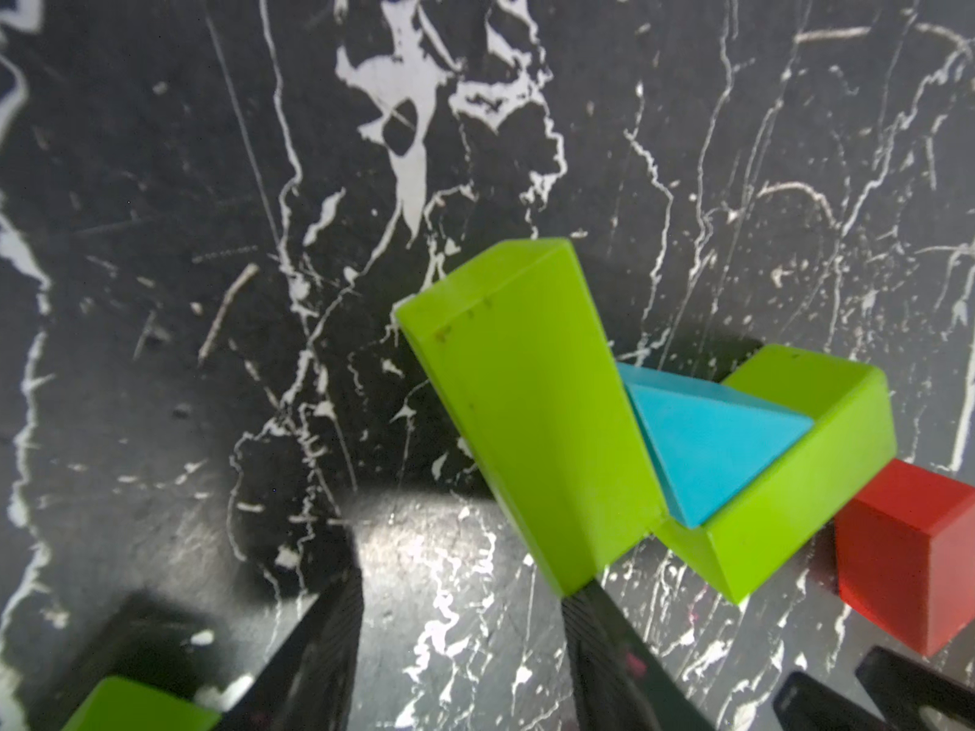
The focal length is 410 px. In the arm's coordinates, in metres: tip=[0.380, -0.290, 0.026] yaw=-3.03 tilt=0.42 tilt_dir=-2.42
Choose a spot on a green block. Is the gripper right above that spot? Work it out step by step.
Green block: at (736, 549)
Where the gripper would land: (455, 564)
Error right in the picture ≈ 0.053 m
Error up in the picture ≈ 0.013 m
Picture right, in the arm's axes = (cos(yaw), sin(yaw)) = (cos(-3.03), sin(-3.03)) = (-0.994, -0.111)
Picture up, in the arm's axes = (-sin(yaw), cos(yaw)) = (0.111, -0.994)
Move = error right · picture right + error up · picture up = 0.053 · (-0.994, -0.111) + 0.013 · (0.111, -0.994) = (-0.051, -0.019) m
Target = tip + move = (0.380, -0.290) + (-0.051, -0.019) = (0.329, -0.309) m
Length of the move = √((-0.051)² + (-0.019)²) = 0.054 m
Lined up (within 0.02 m)? 0.054 ≥ 0.02, so no
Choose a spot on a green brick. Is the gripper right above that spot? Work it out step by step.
Green brick: at (122, 704)
Where the gripper would land: (455, 564)
Error right in the picture ≈ -0.068 m
Error up in the picture ≈ -0.006 m
Picture right, in the arm's axes = (cos(yaw), sin(yaw)) = (cos(-3.03), sin(-3.03)) = (-0.994, -0.111)
Picture up, in the arm's axes = (-sin(yaw), cos(yaw)) = (0.111, -0.994)
Move = error right · picture right + error up · picture up = -0.068 · (-0.994, -0.111) + (-0.006) · (0.111, -0.994) = (0.067, 0.014) m
Target = tip + move = (0.380, -0.290) + (0.067, 0.014) = (0.447, -0.276) m
Length of the move = √(0.067² + 0.014²) = 0.068 m
Lined up (within 0.02 m)? 0.068 ≥ 0.02, so no
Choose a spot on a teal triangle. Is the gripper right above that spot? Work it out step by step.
Teal triangle: at (716, 432)
Where the gripper would land: (455, 564)
Error right in the picture ≈ 0.047 m
Error up in the picture ≈ 0.038 m
Picture right, in the arm's axes = (cos(yaw), sin(yaw)) = (cos(-3.03), sin(-3.03)) = (-0.994, -0.111)
Picture up, in the arm's axes = (-sin(yaw), cos(yaw)) = (0.111, -0.994)
Move = error right · picture right + error up · picture up = 0.047 · (-0.994, -0.111) + 0.038 · (0.111, -0.994) = (-0.043, -0.043) m
Target = tip + move = (0.380, -0.290) + (-0.043, -0.043) = (0.337, -0.333) m
Length of the move = √((-0.043)² + (-0.043)²) = 0.061 m
Lined up (within 0.02 m)? 0.061 ≥ 0.02, so no
